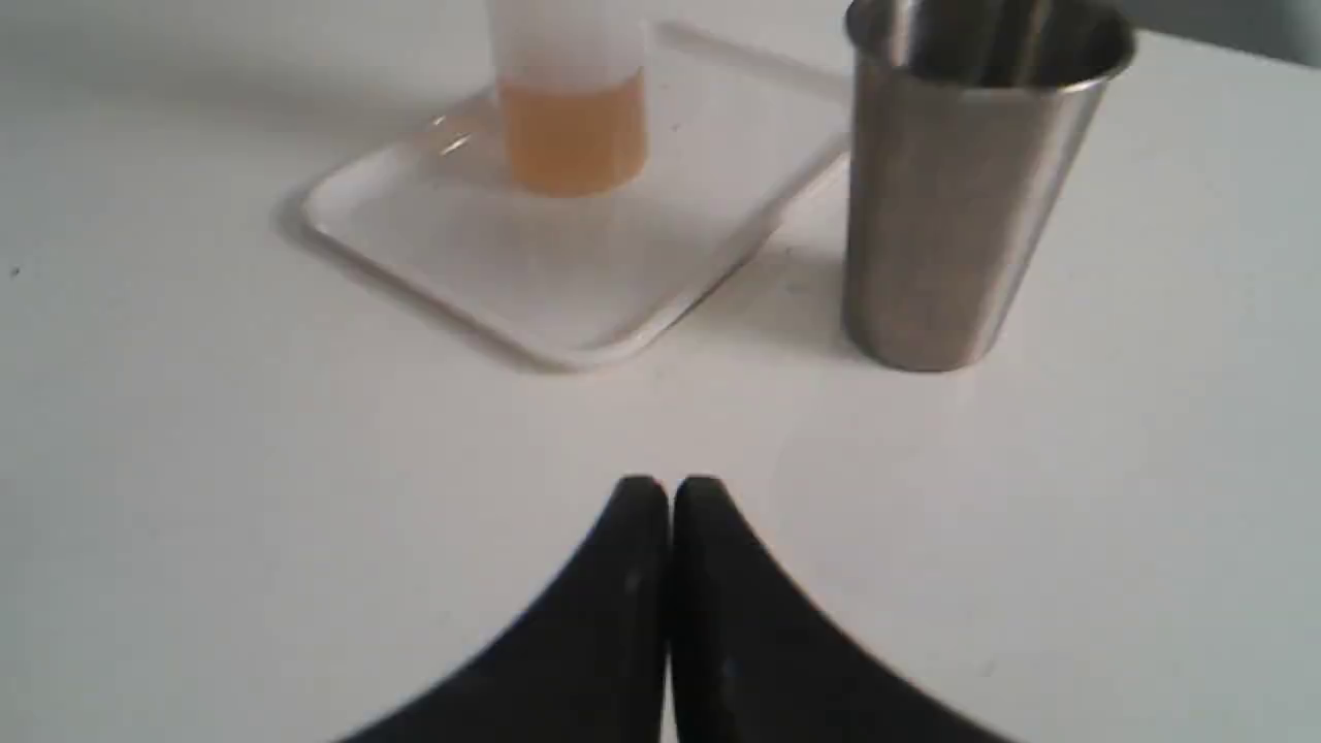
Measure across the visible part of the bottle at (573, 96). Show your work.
Actual size ≈ 7.0 cm
Opposite edges: (498, 98), (644, 95)
Size in the image = √((644 - 498)² + (98 - 95)²) = 146 px
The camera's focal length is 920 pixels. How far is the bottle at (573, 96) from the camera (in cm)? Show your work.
Distance from the camera = focal length · actual size / size in the image = 920 · 7.0 / 146 = 44.1 cm
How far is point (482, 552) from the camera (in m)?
0.301
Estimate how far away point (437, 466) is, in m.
0.327
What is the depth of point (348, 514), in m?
0.311
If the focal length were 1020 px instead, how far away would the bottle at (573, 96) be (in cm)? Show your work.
Distance from the camera = focal length · actual size / size in the image = 1020 · 7.0 / 146 = 48.9 cm
